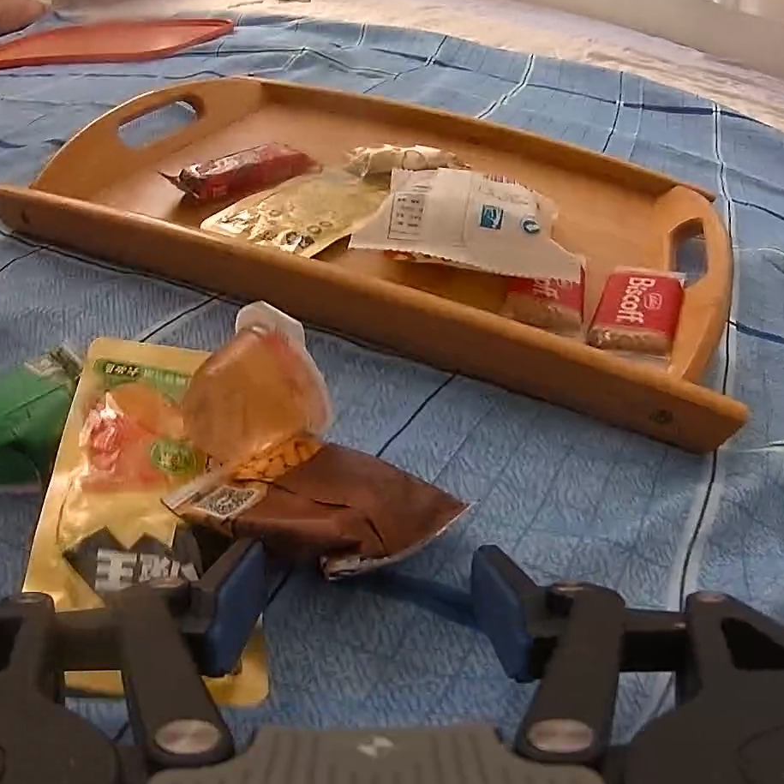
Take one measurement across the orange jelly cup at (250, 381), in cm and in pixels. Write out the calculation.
Actual span ≈ 4.3 cm
Edge pixels: (180, 406), (312, 360)
Apparent span = √((312 − 180)² + (406 − 360)²) = 140 px
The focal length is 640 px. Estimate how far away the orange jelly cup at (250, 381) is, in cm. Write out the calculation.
Depth = focal length × actual span / apparent span = 640 × 4.3 / 140 = 19.7 cm
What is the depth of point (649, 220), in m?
0.362
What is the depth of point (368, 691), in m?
0.141
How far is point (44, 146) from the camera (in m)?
0.388
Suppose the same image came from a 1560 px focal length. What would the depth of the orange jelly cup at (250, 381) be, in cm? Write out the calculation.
Depth = focal length × actual span / apparent span = 1560 × 4.3 / 140 = 47.9 cm
